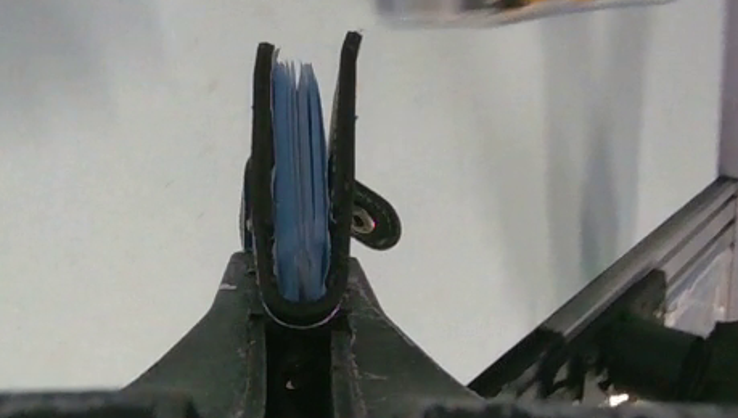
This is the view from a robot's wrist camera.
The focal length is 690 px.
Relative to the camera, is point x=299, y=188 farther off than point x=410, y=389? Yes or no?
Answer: yes
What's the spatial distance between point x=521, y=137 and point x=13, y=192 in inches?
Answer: 12.2 inches
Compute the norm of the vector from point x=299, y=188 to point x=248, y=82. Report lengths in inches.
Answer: 6.8 inches
